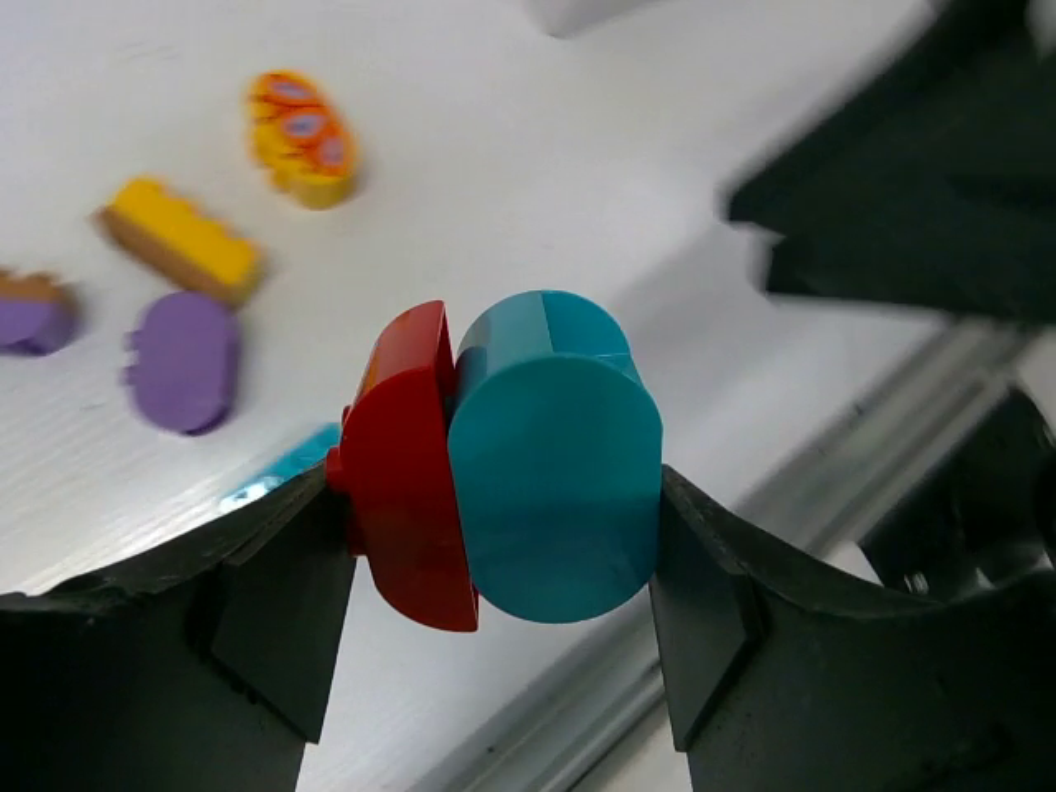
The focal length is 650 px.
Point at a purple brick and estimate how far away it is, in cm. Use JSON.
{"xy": [182, 378], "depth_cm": 28.3}
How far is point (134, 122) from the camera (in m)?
0.321
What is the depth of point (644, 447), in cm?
11.5
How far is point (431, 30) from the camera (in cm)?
38.1
